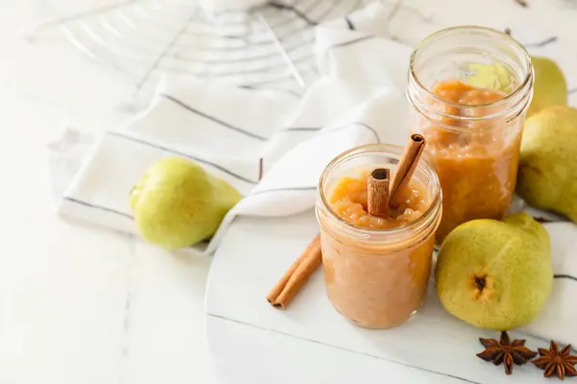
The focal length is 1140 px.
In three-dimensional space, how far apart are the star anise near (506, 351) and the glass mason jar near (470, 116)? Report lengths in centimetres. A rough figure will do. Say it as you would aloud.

fourteen centimetres

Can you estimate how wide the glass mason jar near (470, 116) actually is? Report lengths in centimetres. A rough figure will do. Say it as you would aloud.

seven centimetres

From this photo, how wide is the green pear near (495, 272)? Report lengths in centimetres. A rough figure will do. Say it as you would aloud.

seven centimetres

